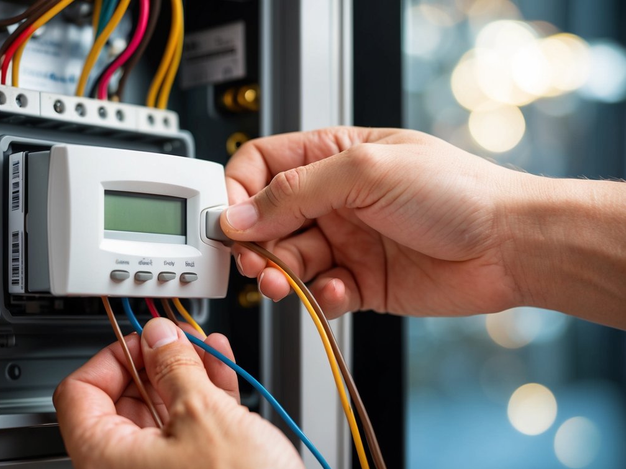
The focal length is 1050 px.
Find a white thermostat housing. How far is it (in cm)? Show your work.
Location: (115, 224)
Endpoints: (8, 215), (228, 250)
Apparent size = √((228 − 8)² + (250 − 215)²) = 223 px
True size ≈ 12.5 cm
Depth = focal length × true size ÷ apparent size = 1050 × 12.5 ÷ 223 = 58.9 cm
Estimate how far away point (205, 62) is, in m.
0.755
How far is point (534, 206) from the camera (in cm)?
66.2
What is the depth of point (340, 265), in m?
0.744
